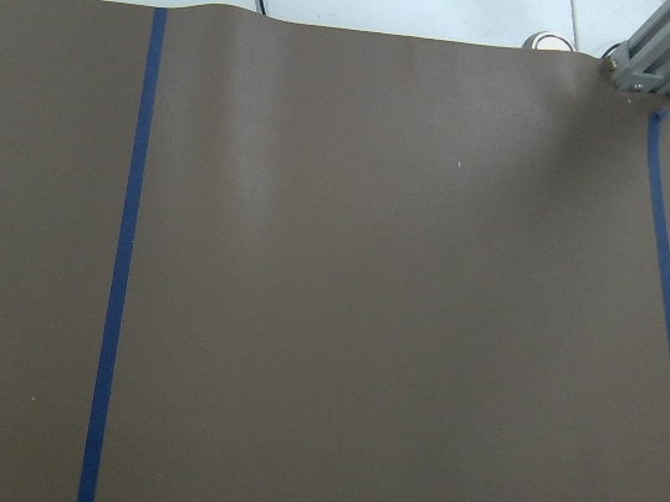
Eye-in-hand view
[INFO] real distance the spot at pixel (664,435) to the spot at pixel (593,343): 7.8 centimeters
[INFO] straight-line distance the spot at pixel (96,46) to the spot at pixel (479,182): 30.7 centimeters
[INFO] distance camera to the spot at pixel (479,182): 44.4 centimeters
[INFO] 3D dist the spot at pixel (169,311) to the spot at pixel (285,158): 13.9 centimeters
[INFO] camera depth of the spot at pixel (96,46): 43.4 centimeters
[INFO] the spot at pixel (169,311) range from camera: 38.3 centimeters
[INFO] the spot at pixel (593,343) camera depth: 41.9 centimeters
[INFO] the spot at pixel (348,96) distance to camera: 45.1 centimeters
